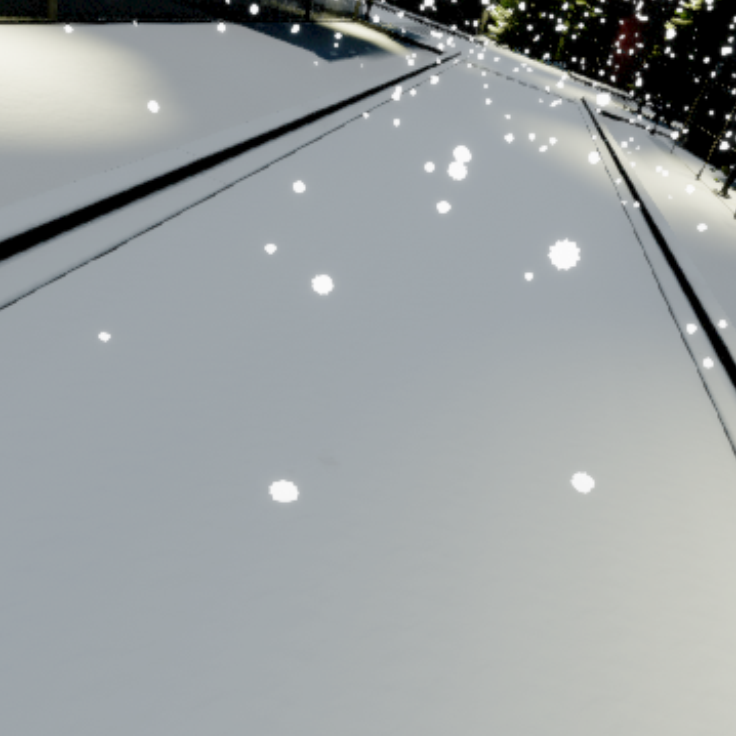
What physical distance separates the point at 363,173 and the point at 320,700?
949 centimetres

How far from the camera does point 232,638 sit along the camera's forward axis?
11.2 ft

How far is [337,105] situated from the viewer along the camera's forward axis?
14.5 meters

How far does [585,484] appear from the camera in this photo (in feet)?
16.8

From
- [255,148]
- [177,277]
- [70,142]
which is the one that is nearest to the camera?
[177,277]

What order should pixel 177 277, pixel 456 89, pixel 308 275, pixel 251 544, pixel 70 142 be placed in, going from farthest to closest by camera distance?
pixel 456 89 → pixel 70 142 → pixel 308 275 → pixel 177 277 → pixel 251 544

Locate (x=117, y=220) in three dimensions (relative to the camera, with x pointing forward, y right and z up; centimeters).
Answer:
(700, -248, 149)

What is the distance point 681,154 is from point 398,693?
99.8 feet

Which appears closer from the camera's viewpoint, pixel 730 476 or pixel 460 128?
pixel 730 476

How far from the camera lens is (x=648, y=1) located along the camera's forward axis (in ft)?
174

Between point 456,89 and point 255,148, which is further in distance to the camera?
point 456,89

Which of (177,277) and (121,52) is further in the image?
(121,52)

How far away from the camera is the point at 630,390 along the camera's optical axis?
700 centimetres

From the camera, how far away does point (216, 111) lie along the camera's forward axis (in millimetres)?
12771

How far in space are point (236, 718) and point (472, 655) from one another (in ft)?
4.31

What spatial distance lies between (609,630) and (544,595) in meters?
0.46

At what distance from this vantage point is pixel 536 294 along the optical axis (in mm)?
8709

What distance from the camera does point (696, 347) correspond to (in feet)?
27.8

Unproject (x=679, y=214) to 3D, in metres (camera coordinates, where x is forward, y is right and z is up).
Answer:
(16.86, 8.43, 4.14)

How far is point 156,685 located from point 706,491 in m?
4.79

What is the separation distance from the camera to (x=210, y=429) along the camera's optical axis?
186 inches

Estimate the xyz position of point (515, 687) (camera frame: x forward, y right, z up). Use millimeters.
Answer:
(3513, 823, -1757)

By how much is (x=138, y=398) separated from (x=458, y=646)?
276cm
